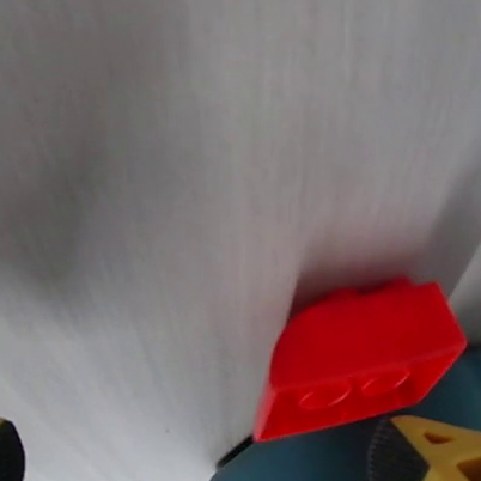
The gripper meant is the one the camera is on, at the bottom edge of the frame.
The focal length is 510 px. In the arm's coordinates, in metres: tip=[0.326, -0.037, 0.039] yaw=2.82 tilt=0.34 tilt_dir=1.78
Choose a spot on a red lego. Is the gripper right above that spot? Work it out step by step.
Red lego: pixel (359, 355)
Spot straight below the gripper: (164, 324)
Offset right in the image ≈ 0.039 m
Offset up in the image ≈ 0.007 m (measured in the arm's xy plane; from this camera angle, the point appears below the landing spot)
Image right, in the arm's axes = (cos(yaw), sin(yaw)) = (cos(2.82), sin(2.82)) = (-0.949, 0.316)
Image up, in the arm's axes = (-sin(yaw), cos(yaw)) = (-0.316, -0.949)
Move = offset right × image right + offset up × image up = 0.039 × (-0.949, 0.316) + 0.007 × (-0.316, -0.949) = (-0.039, 0.006) m
New position = tip + move = (0.326, -0.037) + (-0.039, 0.006) = (0.287, -0.031) m
Distance to move = √((-0.039)² + 0.006²) = 0.039 m
Lined up (within 0.02 m)? 0.039 ≥ 0.02, so no
